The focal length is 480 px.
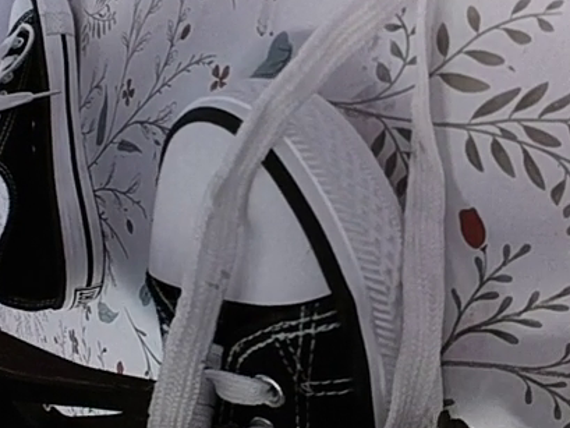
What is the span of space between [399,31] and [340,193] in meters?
0.05

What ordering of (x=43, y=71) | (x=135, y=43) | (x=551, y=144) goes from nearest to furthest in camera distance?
(x=551, y=144), (x=135, y=43), (x=43, y=71)

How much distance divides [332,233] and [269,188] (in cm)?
1.7

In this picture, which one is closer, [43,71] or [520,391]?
[520,391]

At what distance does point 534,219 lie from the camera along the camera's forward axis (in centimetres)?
9.4

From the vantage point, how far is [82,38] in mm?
296

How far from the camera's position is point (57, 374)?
0.13 m

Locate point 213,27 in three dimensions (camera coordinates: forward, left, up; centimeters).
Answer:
(17.9, 2.9, 7.4)

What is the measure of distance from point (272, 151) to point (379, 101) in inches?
1.49

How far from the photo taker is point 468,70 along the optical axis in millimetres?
104

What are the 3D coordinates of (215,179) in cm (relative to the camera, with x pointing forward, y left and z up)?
(10.5, 1.6, 0.8)

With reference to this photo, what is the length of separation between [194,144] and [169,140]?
0.048 ft

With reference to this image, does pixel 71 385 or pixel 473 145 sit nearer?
pixel 473 145

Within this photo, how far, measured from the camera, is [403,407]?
95 millimetres

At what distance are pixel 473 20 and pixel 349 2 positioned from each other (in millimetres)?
41

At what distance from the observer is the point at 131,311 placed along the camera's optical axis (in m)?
0.23

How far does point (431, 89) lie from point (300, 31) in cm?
5.3

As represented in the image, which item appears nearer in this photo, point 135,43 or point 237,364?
point 237,364

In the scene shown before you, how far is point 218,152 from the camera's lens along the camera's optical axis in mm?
110

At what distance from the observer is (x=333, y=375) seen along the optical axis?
0.10 meters

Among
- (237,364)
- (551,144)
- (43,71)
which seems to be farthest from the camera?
(43,71)

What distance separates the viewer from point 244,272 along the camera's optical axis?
0.11 metres

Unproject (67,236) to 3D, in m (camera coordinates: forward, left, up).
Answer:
(0.245, 0.120, -0.013)
